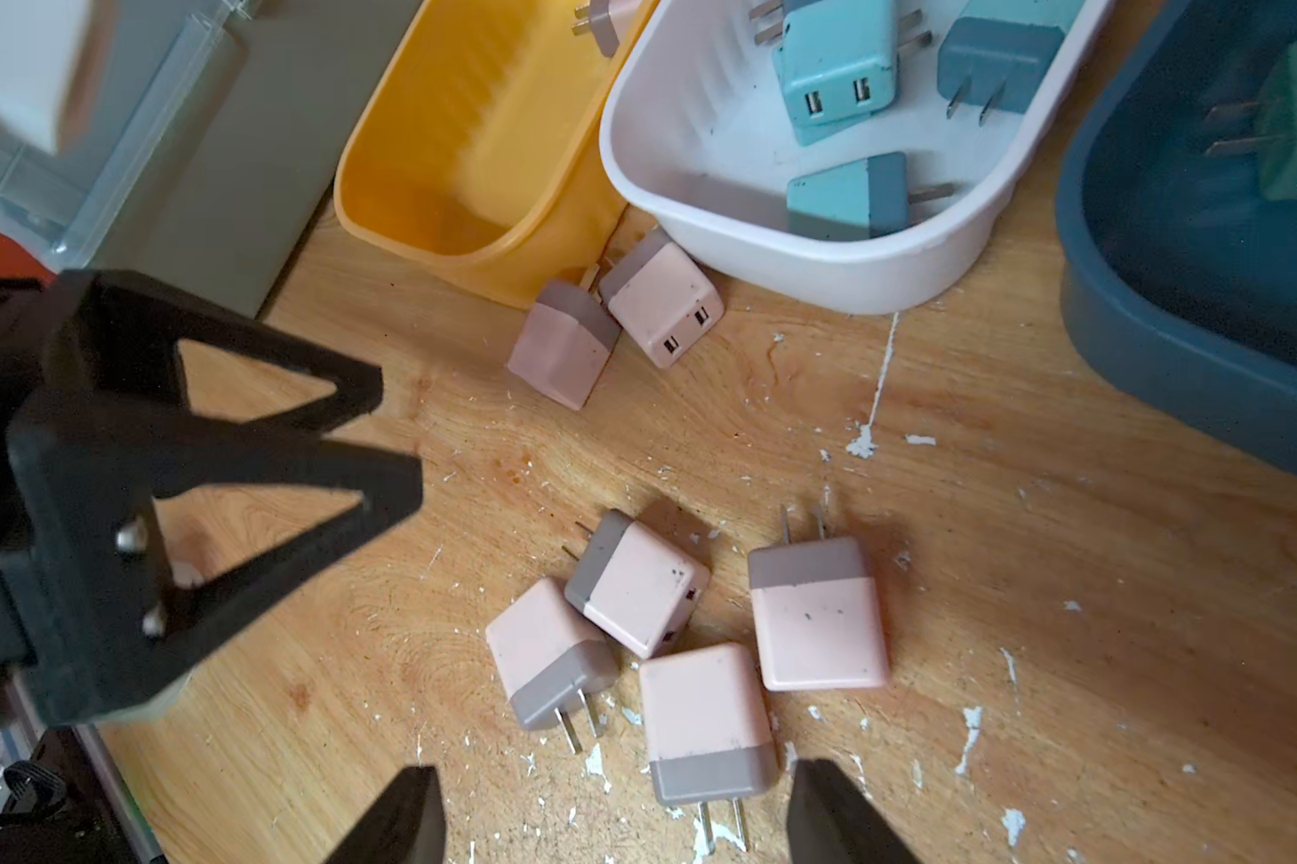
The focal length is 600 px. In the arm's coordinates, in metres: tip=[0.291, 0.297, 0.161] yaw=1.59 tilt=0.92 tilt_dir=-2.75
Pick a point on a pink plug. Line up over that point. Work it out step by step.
Pink plug: pixel (707, 721)
Where the gripper would land: (785, 746)
Offset right in the image: about -0.023 m
Offset up in the image: about 0.007 m
Image right, in the arm's axes = (cos(yaw), sin(yaw)) = (cos(1.59), sin(1.59)) = (-0.019, 1.000)
Image up, in the arm's axes = (-sin(yaw), cos(yaw)) = (-1.000, -0.019)
Move = offset right * image right + offset up * image up = -0.023 * (-0.019, 1.000) + 0.007 * (-1.000, -0.019) = (-0.007, -0.023) m
New position = tip + move = (0.291, 0.297) + (-0.007, -0.023) = (0.284, 0.274) m
Length of the move = sqrt((-0.007)^2 + (-0.023)^2) = 0.024 m
Lined up to begin with (within 0.02 m)? 0.024 >= 0.02, so no
